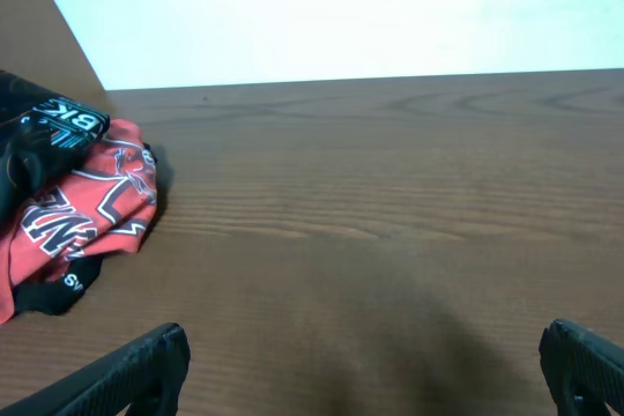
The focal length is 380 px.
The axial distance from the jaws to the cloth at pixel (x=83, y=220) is 211 millimetres.
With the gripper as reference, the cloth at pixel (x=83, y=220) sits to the left.
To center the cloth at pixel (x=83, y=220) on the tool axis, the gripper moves 242 millimetres to the left and 78 millimetres down.
